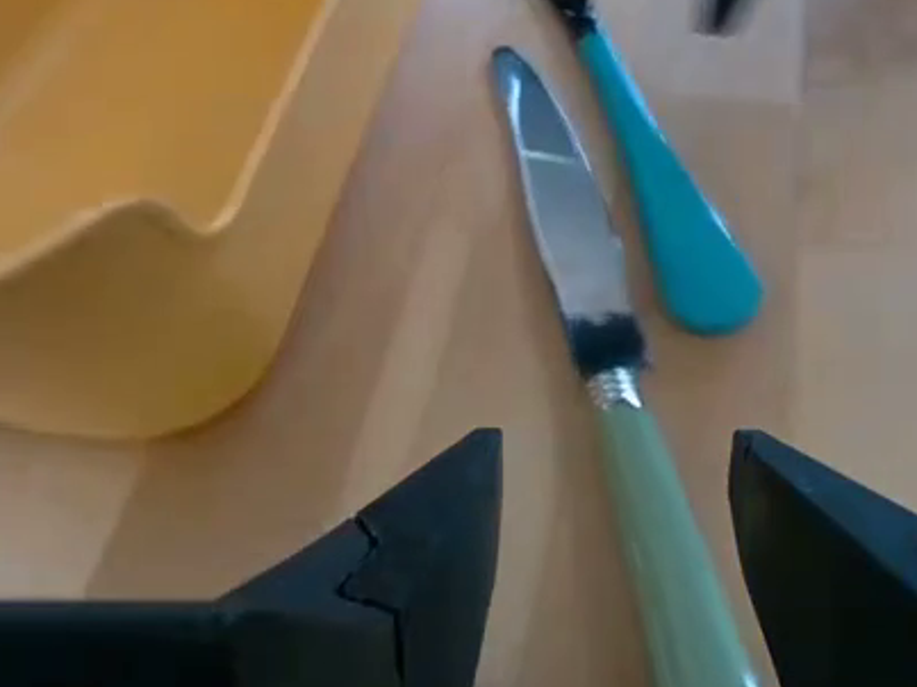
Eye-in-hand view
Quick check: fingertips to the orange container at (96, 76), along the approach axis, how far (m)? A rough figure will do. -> roughly 0.14 m
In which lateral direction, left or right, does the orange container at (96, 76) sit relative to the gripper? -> left
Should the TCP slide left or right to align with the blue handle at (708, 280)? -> right
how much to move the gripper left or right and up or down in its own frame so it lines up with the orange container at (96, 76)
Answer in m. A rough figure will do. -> 0.15 m to the left / 0.05 m up
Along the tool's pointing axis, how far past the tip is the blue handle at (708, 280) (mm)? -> roughly 73 mm
